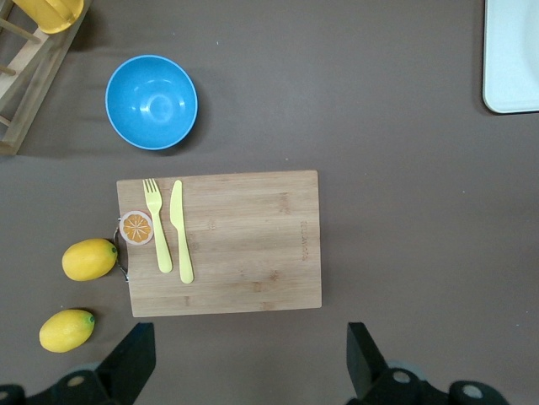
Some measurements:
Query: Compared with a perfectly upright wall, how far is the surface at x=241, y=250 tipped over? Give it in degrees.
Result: About 89°
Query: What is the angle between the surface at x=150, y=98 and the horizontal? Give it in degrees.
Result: About 17°
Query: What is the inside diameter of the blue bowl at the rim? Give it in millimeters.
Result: About 120 mm
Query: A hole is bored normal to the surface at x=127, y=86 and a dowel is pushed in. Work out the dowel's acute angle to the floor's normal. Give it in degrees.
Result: About 55°
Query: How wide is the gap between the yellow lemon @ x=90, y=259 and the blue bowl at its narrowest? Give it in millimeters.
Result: About 161 mm
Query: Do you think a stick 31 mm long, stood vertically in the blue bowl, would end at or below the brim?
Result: Yep
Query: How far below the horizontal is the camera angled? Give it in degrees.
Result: About 83°
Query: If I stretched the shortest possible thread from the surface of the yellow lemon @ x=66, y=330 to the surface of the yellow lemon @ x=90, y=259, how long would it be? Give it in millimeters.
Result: About 65 mm
